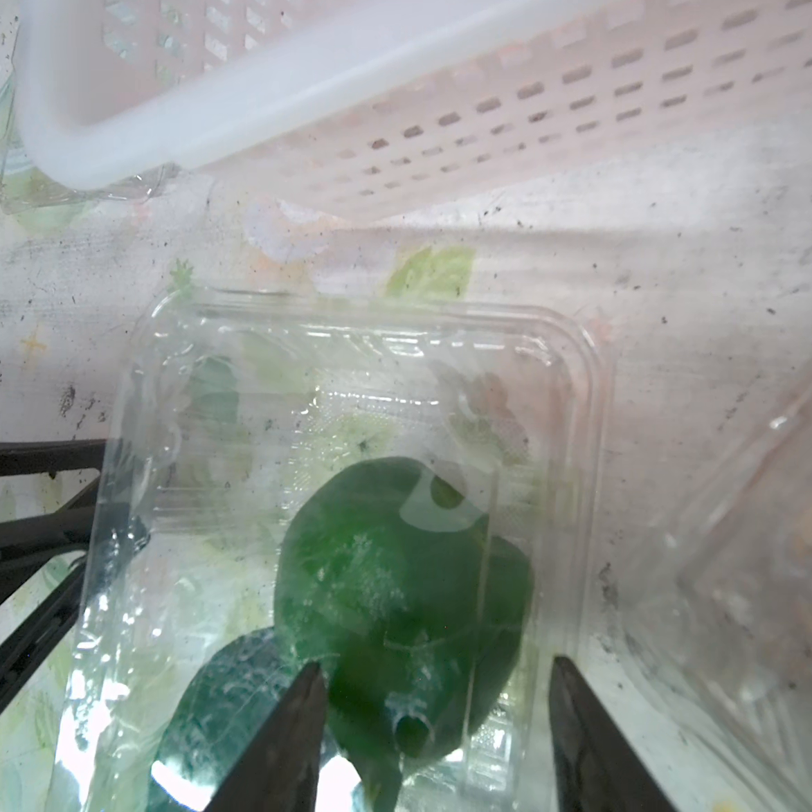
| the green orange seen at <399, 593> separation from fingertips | 0.022 m |
